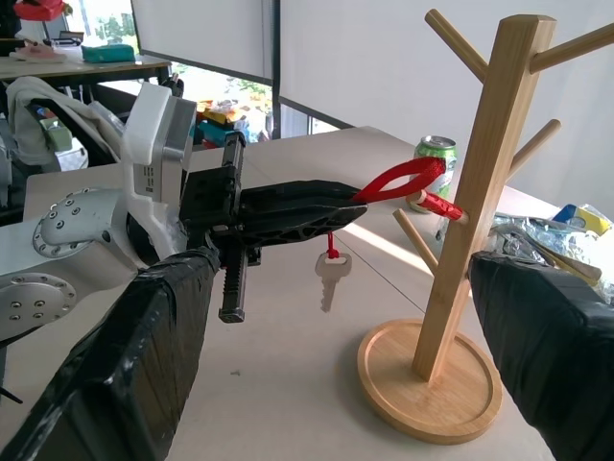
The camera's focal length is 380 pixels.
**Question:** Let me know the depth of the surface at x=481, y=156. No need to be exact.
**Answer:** 0.23 metres

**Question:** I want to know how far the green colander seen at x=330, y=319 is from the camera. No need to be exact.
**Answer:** no green colander in this image

